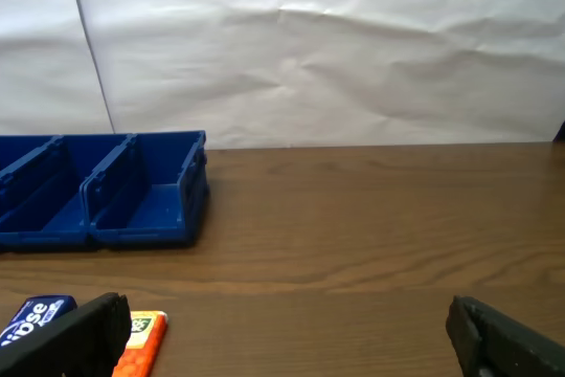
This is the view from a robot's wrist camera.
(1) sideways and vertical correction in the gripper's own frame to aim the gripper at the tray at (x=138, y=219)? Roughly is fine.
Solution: To line the gripper up with the tray at (x=138, y=219) in its own frame, it should move 20 centimetres left and 16 centimetres down.
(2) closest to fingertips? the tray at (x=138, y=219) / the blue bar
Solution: In the comparison of the tray and the blue bar, the gripper's nearest is the blue bar.
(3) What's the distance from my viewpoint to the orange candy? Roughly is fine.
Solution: From the lens, the orange candy is about 27 centimetres away.
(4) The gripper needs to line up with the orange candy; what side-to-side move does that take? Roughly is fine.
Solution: Taken left-right from the claw, the orange candy is located 12 centimetres left.
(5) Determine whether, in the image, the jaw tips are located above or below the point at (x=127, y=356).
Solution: In the image, the jaw tips are above the point at (x=127, y=356).
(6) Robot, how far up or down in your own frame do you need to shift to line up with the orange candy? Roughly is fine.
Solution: For the arm to point straight at the orange candy, its up/down shift in the gripper's own frame is 15 centimetres down.
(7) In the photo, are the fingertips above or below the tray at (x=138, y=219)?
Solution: The fingertips appear below the tray at (x=138, y=219) in the photo.
